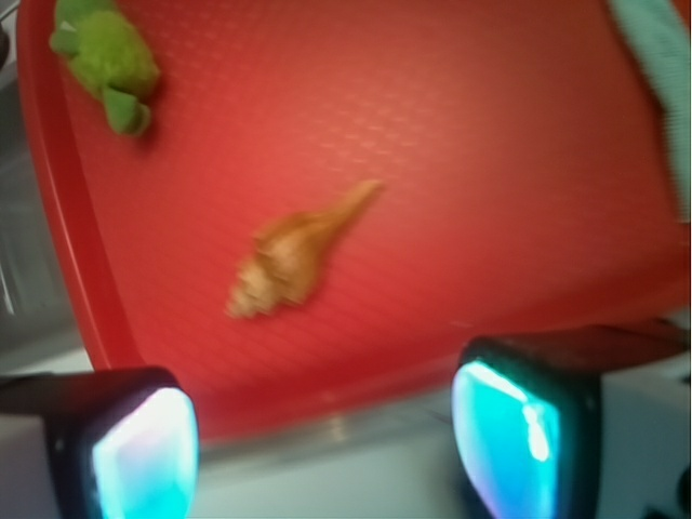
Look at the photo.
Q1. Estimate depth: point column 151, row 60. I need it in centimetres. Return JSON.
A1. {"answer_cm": 17.4}

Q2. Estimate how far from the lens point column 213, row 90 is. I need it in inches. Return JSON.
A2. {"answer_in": 7.1}

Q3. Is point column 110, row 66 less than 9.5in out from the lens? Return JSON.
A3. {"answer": true}

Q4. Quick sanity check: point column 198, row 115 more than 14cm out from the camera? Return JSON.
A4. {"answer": true}

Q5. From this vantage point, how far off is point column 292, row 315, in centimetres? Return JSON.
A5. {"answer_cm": 17.7}

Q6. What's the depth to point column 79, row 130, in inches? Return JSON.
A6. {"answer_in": 7.5}

